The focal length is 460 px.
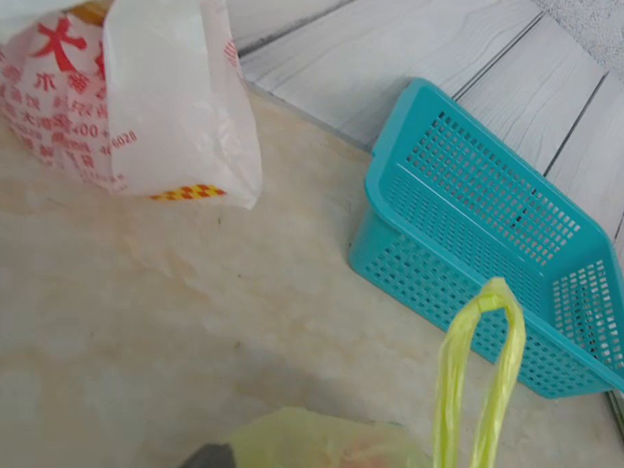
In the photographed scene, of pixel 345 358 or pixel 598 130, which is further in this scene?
pixel 598 130

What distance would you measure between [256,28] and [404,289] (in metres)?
0.28

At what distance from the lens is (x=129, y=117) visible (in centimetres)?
29.1

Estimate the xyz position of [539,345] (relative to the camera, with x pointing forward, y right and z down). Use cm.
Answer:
(38.7, 20.6, 9.7)

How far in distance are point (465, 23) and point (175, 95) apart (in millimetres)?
330

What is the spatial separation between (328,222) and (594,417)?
38.3 centimetres

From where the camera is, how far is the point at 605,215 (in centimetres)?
62.7

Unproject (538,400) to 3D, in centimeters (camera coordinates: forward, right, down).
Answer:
(47.0, 24.7, 17.3)

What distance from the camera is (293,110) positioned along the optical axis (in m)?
0.54

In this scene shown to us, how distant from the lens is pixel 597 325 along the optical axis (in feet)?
1.54

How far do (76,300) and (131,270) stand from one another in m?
0.04

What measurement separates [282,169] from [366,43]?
155 mm

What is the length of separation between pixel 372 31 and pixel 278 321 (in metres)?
0.29

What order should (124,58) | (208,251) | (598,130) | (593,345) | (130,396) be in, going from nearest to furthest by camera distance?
1. (124,58)
2. (130,396)
3. (208,251)
4. (593,345)
5. (598,130)

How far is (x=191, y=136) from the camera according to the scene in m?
0.31

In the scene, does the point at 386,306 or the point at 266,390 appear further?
the point at 386,306

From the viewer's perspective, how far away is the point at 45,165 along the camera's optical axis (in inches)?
14.92

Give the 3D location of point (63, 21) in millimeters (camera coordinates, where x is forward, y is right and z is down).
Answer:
(276, -124, -105)

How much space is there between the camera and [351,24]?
1.537ft

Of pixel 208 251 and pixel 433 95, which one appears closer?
pixel 208 251

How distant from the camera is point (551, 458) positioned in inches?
17.03

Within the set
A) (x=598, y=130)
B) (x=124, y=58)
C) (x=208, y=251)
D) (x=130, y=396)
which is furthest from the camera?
(x=598, y=130)

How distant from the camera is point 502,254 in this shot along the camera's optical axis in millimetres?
577
